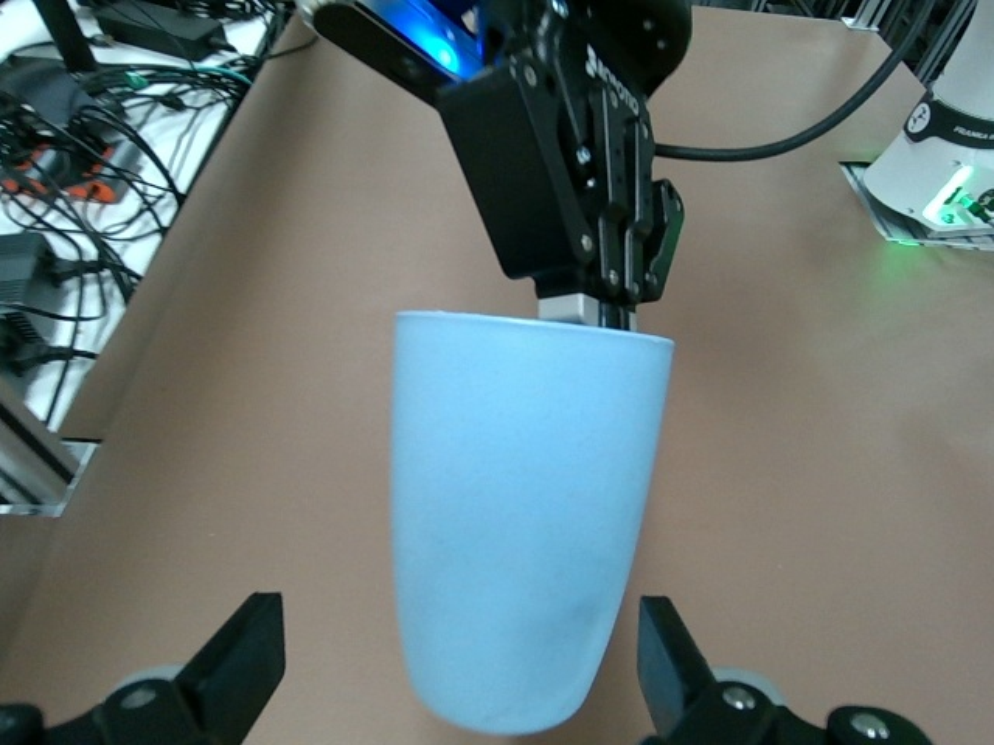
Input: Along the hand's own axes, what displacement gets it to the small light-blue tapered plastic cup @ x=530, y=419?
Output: Right: 19 millimetres, up: 47 millimetres and forward: 33 millimetres
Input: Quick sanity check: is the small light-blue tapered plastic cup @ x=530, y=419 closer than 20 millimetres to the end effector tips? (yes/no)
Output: No
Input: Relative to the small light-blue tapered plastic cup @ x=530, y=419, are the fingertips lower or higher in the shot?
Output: Lower
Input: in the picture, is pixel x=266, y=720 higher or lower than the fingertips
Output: Lower
